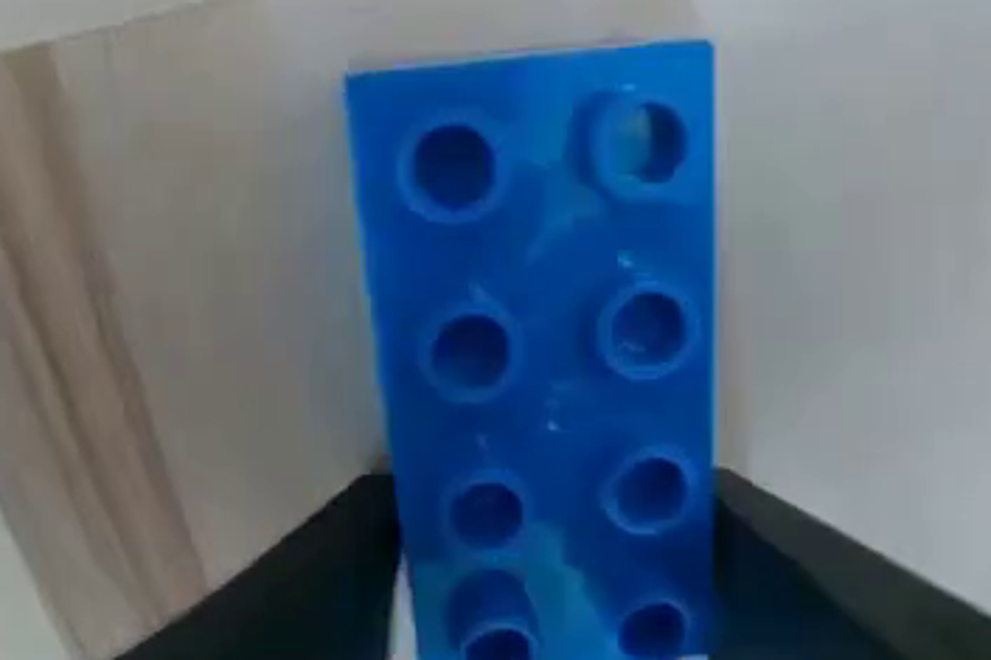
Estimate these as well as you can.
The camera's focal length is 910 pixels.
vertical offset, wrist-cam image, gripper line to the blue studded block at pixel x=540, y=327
Target offset 0.029 metres up.

